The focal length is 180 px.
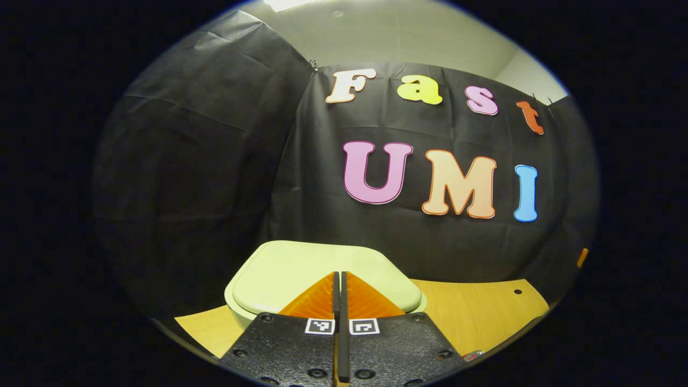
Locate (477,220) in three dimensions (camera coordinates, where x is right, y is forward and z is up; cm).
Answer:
(55.7, 54.2, -12.0)

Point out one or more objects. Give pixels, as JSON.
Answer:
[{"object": "pale green desktop bin", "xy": [301, 269]}]

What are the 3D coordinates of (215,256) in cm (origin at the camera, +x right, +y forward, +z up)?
(-50.3, 48.1, -27.2)

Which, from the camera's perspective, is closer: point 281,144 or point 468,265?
point 468,265

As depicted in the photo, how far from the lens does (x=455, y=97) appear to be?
1.877 feet

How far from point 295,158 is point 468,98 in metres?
0.981

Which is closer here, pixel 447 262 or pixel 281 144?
pixel 447 262

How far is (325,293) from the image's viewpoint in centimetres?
10.6

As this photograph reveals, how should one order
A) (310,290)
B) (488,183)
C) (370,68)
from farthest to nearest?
(370,68), (488,183), (310,290)

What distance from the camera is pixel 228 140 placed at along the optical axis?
482mm

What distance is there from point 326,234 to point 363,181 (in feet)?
1.077

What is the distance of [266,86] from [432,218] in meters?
0.967

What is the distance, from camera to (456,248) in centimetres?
57.2

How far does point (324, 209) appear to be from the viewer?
784 millimetres

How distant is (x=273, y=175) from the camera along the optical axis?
2.633 feet

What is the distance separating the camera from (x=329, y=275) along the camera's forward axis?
0.455ft

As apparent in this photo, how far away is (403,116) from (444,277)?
851 mm

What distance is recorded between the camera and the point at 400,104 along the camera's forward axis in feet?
2.200
